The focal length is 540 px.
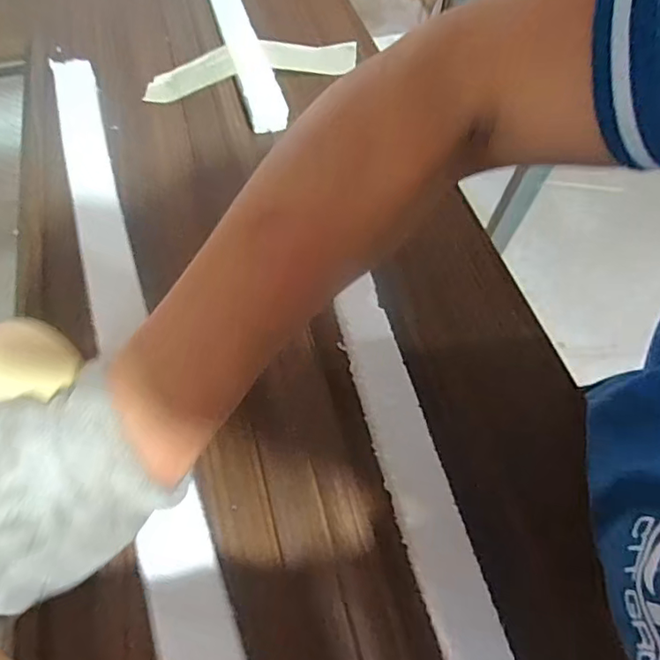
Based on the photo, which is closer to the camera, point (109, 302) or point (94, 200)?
point (109, 302)

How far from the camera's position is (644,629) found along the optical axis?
0.771ft

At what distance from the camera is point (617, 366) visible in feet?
4.85

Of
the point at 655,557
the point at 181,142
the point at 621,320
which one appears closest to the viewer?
the point at 655,557

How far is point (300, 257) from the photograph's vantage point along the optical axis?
21.4 cm

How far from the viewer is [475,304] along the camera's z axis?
37.9 cm

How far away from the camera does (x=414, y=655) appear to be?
0.27 metres

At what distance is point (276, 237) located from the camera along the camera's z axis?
0.21 m

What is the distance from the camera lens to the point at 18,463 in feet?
0.63

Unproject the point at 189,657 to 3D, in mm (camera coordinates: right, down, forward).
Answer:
(-65, 145, 247)

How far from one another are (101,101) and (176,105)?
0.07 meters

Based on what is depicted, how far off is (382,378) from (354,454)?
0.05 m

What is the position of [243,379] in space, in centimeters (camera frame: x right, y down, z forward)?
(-3.6, 1.9, 21.4)

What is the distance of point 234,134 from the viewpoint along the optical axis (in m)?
0.43

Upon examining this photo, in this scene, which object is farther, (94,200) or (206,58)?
(206,58)

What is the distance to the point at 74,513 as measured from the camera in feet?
0.64

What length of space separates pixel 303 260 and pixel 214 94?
0.31 metres

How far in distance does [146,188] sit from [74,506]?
0.28 m

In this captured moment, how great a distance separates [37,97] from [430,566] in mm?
464

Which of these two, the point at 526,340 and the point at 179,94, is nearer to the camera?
the point at 526,340

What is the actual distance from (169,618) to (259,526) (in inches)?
2.44

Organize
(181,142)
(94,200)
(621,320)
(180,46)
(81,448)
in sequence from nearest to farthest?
(81,448) < (94,200) < (181,142) < (180,46) < (621,320)

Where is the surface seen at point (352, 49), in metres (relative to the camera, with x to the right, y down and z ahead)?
(0.019, -0.274, 0.504)
